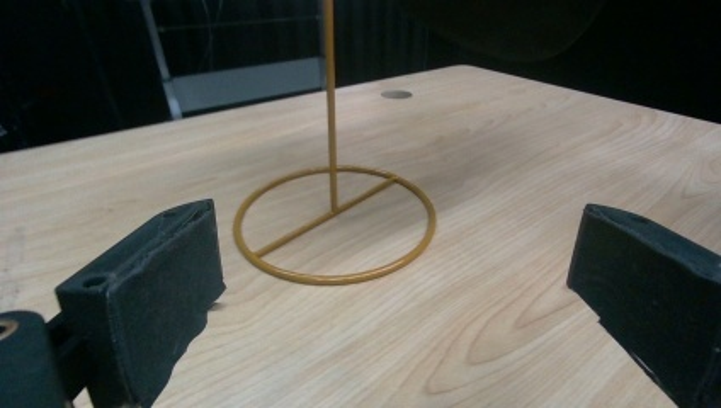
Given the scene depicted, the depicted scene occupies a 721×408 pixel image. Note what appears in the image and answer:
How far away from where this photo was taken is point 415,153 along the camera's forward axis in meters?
0.40

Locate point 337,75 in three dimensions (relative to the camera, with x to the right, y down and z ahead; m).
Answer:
(-0.140, -0.840, 2.416)

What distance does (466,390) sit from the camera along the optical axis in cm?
17.3

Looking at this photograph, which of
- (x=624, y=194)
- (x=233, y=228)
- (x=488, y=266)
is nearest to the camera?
(x=488, y=266)

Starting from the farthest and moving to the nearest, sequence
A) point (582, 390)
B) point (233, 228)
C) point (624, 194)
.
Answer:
point (624, 194), point (233, 228), point (582, 390)

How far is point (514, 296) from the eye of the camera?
222mm

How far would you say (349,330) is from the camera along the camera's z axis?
20.3 centimetres

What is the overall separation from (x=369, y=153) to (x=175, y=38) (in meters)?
1.66

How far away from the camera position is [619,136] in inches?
16.87

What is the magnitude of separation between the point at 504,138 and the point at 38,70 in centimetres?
182.3

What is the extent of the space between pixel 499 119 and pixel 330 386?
41.4 cm

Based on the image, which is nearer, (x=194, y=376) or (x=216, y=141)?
(x=194, y=376)

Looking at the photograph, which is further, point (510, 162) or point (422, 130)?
point (422, 130)

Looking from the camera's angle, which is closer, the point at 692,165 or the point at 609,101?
the point at 692,165

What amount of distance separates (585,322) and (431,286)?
0.286ft

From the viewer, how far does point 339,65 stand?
2386 millimetres

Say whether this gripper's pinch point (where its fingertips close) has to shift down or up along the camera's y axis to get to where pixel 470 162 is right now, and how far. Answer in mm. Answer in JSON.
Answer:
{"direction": "up", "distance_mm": 49}

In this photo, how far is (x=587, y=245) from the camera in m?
0.09

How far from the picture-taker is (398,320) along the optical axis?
208 mm

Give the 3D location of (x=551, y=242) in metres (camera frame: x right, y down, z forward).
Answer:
(0.140, 0.028, 0.265)

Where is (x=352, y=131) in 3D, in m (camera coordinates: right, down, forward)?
(-0.007, -0.088, 0.454)

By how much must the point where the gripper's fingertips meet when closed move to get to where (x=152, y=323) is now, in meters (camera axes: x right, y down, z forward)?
(-0.048, 0.015, -0.047)

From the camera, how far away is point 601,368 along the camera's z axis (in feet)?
0.59

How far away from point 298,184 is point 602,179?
28.6cm

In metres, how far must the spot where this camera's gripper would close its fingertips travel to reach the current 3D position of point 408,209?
0.19

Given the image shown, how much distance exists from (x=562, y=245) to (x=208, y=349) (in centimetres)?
24.0

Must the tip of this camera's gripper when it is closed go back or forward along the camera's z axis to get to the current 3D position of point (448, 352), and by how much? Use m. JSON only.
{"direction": "forward", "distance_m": 0.077}
